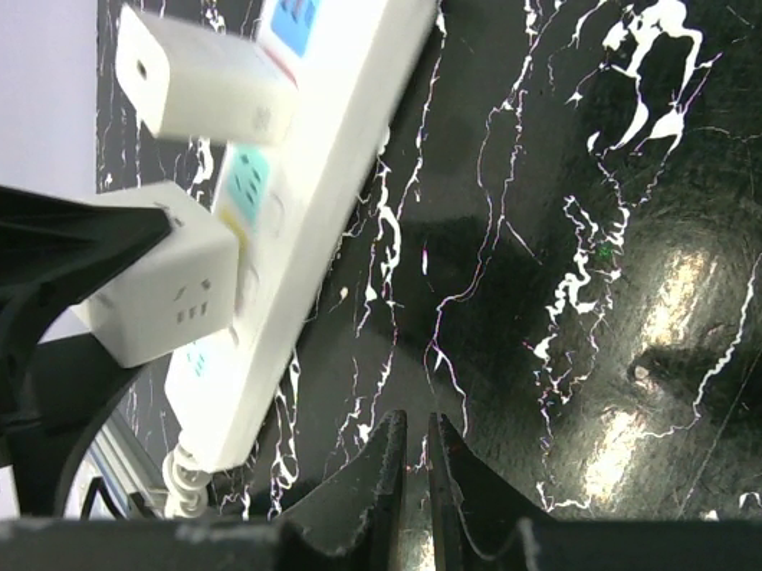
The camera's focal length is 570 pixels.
1. After mirroring the image left-to-right, which would appear higher, the white power strip located at (288, 197) or the white plug block located at (173, 298)?
the white power strip
2. A person stands across from the camera looking straight at it. To that person, is the white plug block located at (173, 298) on the right or left side of the white power strip located at (288, 197)?
right
3. After a pan to centre the white plug adapter located at (191, 79) that stops halfway, on which side of centre does the white plug adapter located at (191, 79) remain, left or right?
left
4. If the white plug block located at (173, 298) is nudged a bit to the right in the camera view, does the horizontal gap between it and the white power strip located at (288, 197) shrink?
yes
5. Scanning the photo from top to bottom, do you reach the white plug adapter located at (191, 79) before the white plug block located at (173, 298)?
yes
